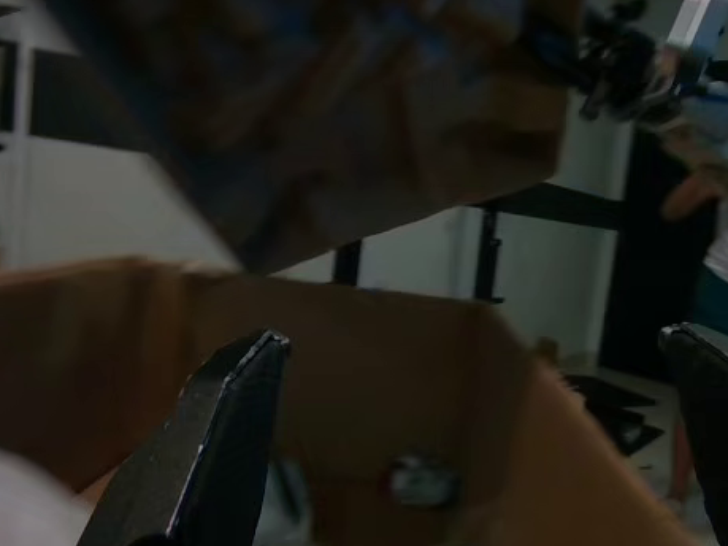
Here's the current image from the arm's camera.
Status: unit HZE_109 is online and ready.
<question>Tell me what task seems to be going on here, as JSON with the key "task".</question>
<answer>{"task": "picking items from or placing items into a box"}</answer>
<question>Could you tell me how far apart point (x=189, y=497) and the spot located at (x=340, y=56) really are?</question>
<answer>30.3 centimetres.</answer>
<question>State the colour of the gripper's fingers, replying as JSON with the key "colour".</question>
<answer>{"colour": "black"}</answer>
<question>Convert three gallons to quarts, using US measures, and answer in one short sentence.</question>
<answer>Three US gallons equal 12 quarts.</answer>
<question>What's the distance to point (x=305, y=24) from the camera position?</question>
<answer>32.5 centimetres.</answer>
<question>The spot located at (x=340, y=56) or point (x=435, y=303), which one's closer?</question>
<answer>The spot located at (x=340, y=56).</answer>
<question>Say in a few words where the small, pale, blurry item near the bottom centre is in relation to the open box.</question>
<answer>Inside the open box.</answer>
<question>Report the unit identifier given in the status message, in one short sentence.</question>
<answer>The unit identifier is HZE_109.</answer>
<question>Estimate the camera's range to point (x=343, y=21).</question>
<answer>33.0 centimetres.</answer>
